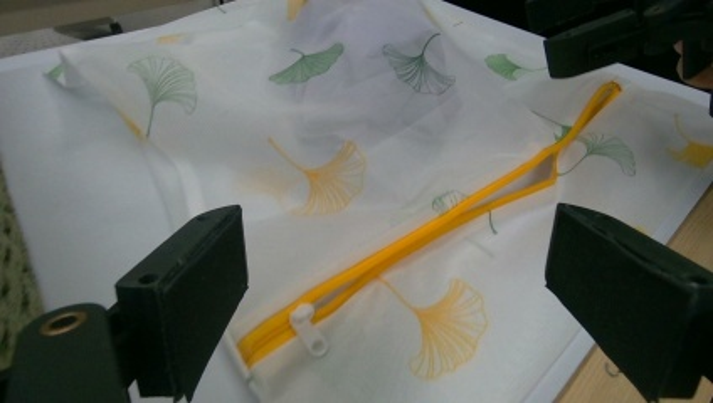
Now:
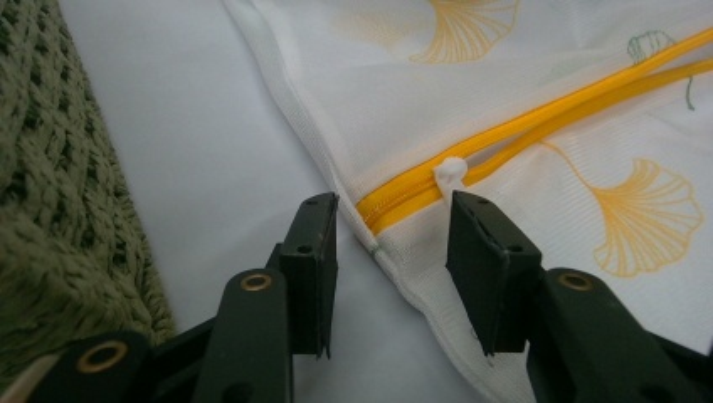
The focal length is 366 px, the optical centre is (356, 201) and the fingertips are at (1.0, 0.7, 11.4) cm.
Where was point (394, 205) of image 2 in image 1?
[262, 345]
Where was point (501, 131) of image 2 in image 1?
[341, 279]
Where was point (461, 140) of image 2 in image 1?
[312, 288]
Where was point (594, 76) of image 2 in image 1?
[413, 226]
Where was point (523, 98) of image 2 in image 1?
[366, 242]
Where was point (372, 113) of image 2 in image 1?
[254, 268]
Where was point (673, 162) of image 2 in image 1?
[475, 280]
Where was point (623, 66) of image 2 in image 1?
[432, 217]
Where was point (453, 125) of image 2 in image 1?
[312, 272]
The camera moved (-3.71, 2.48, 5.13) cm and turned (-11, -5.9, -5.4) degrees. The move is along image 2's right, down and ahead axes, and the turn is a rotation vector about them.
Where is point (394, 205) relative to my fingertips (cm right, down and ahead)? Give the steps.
Same point in image 1: (262, 345)
Lens distortion: small
With the camera's turn undone = (262, 345) rotated by (11, 5.9, 5.4) degrees = (296, 260)
Disparity in x = 296 − 394 = -98 px
Pixels from centre = 296 − 356 = -60 px
Depth = (focal length × move right − pixels from centre × move ahead) ÷ disparity = (366 × (-3.71) − (-60) × 5.13) ÷ (-98) = (-1357.86 − (-307.8)) ÷ (-98) = -1050.06 ÷ (-98) = 10.7 cm
Right of the camera = (x − centre x) × depth ÷ focal length = (394 − 356) × 10.7 ÷ 366 = 1.1 cm
Down from the camera = (y − centre y) × depth ÷ focal length = (205 − 201) × 10.7 ÷ 366 = 0.1 cm
Offset = (right, down, depth) − fingertips = (1.1, 0.1, 10.7) − (1.0, 0.7, 11.4) = (0.1, -0.6, -0.7) cm
Would closing now pinch that exact spot? yes
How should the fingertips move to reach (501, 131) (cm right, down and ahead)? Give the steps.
Same point in image 1: (341, 279)
Lens distortion: small
With the camera's turn undone = (341, 279) rotated by (11, 5.9, 5.4) degrees = (375, 208)
Disparity in x = 375 − 501 = -126 px
Pixels from centre = 375 − 356 = 19 px
Depth = (focal length × move right − pixels from centre × move ahead) ÷ disparity = (366 × (-3.71) − 19 × 5.13) ÷ (-126) = (-1357.86 − 97.47) ÷ (-126) = -1455.33 ÷ (-126) = 11.6 cm
Right of the camera = (x − centre x) × depth ÷ focal length = (501 − 356) × 11.6 ÷ 366 = 4.6 cm
Down from the camera = (y − centre y) × depth ÷ focal length = (131 − 201) × 11.6 ÷ 366 = -2.2 cm
Offset = (right, down, depth) − fingertips = (4.6, -2.2, 11.6) − (1.0, 0.7, 11.4) = (3.6, -2.9, 0.2) cm
Would closing now pinch that exact spot? no
